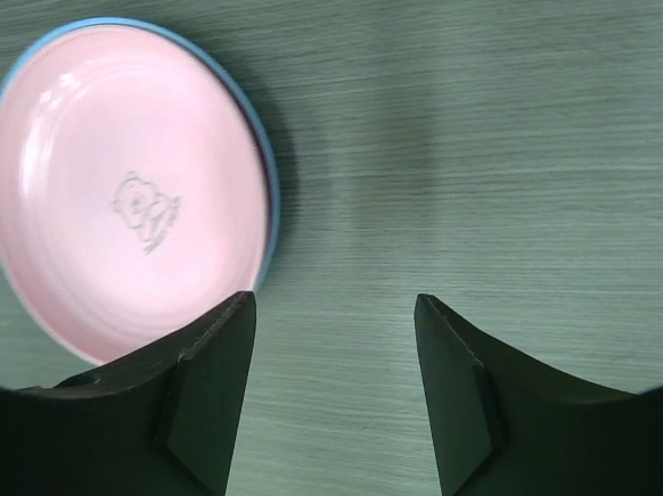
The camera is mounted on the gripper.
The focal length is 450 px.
In this picture, how far from the camera is the pink plate seen at column 123, row 189?
(1) 27.7 centimeters
(2) 47.8 centimeters
(3) 142.3 centimeters
(4) 82.5 centimeters
-> 1
Is the light blue plate seen at column 272, row 188 in front of point column 264, row 396, as seen from the camera?
(1) Yes
(2) No
-> 1
Distance, the pink plate seen at column 123, row 189 to the light blue plate seen at column 272, row 188?
(1) 5.2 centimeters
(2) 7.4 centimeters
(3) 10.7 centimeters
-> 3
